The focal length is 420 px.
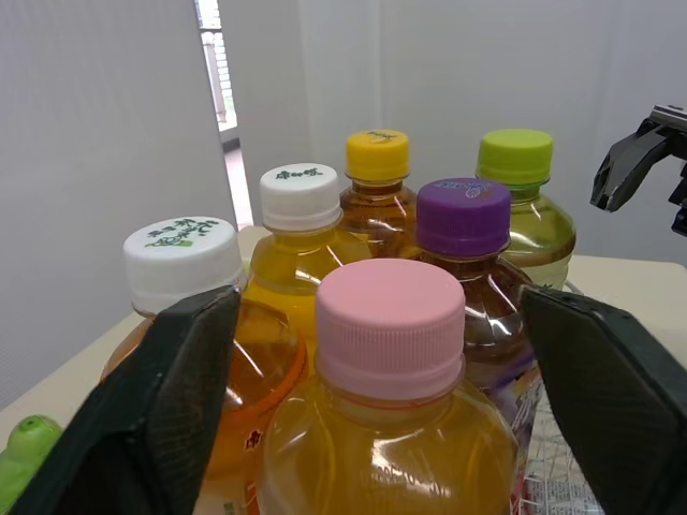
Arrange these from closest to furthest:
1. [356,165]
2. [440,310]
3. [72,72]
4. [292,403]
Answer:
[440,310] → [292,403] → [356,165] → [72,72]

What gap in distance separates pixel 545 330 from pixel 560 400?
0.014 metres

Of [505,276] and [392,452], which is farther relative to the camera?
[505,276]

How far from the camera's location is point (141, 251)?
0.107m

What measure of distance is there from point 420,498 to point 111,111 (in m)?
0.837

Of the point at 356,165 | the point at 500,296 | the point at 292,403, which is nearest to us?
the point at 292,403

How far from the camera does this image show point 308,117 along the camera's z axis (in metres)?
0.922

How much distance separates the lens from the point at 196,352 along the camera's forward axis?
2.91 inches

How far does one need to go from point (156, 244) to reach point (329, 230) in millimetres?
63

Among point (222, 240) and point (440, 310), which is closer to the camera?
point (440, 310)

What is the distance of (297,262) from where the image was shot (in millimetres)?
154

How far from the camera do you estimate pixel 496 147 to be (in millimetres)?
170

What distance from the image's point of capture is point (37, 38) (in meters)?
0.600

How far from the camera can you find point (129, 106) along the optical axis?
0.768 m

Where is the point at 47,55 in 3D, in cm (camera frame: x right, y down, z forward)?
(-43.5, -29.6, 61.6)

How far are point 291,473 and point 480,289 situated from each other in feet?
0.258

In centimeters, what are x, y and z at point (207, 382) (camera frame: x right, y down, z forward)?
(-2.6, 2.4, 8.0)

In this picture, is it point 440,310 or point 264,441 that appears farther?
point 264,441

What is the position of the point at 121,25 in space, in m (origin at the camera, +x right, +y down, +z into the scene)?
(-0.383, -0.399, 0.722)

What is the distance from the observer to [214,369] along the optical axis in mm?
84

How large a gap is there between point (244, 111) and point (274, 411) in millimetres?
952

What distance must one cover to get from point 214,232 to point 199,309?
0.039 metres

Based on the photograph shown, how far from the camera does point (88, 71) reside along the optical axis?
2.228 feet
